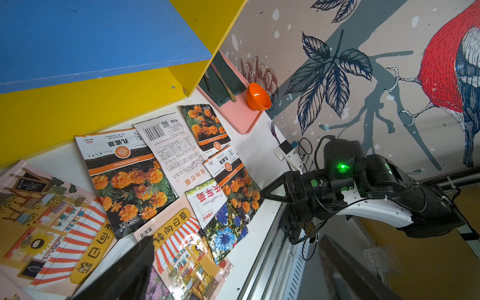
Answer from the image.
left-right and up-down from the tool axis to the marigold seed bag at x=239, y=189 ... 0.006 meters to the right / 0.208 meters down.
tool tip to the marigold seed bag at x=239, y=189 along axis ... 0.288 meters.
